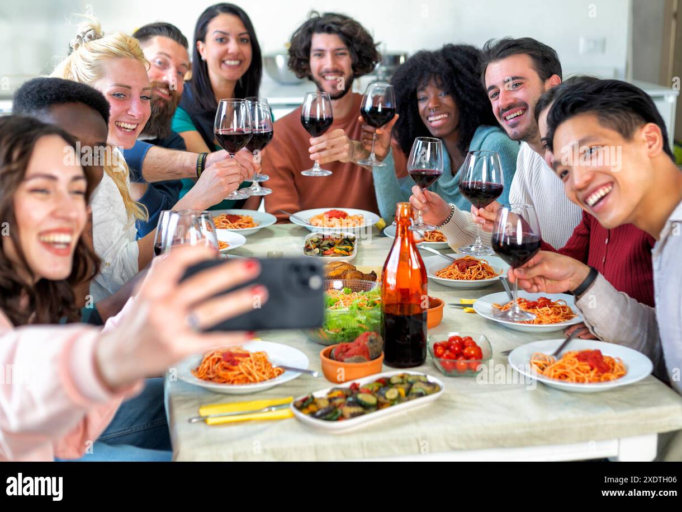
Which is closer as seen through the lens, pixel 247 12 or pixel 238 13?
pixel 238 13

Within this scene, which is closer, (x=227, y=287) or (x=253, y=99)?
(x=227, y=287)

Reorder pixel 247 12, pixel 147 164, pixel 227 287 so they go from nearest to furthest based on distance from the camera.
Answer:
pixel 227 287 < pixel 147 164 < pixel 247 12

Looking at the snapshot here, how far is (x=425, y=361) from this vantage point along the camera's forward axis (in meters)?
1.38

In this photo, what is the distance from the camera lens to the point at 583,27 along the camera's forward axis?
5.19 meters

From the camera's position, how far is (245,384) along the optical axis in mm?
1237

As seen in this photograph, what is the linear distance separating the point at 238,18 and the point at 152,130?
2.78 feet

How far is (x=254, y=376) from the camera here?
1267 mm

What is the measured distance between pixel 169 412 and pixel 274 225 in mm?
1511

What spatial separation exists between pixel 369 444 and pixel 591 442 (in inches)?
15.1

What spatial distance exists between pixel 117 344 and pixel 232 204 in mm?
2757

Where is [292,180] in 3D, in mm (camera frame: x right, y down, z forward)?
(-217, -339, 3170)

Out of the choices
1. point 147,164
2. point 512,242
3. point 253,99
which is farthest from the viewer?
point 147,164

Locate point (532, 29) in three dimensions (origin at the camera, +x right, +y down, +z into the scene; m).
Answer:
(1.42, -1.67, 5.23)

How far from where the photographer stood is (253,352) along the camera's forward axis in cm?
135

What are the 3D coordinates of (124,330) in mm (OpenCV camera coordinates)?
(-212, 73, 693)

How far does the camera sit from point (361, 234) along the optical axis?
2514 millimetres

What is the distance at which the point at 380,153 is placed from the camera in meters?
2.77

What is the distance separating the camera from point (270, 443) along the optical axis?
3.56ft

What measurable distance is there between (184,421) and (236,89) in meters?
2.76

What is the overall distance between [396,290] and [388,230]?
3.69 ft

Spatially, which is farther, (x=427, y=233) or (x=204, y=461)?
(x=427, y=233)

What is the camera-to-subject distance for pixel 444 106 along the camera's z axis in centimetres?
297
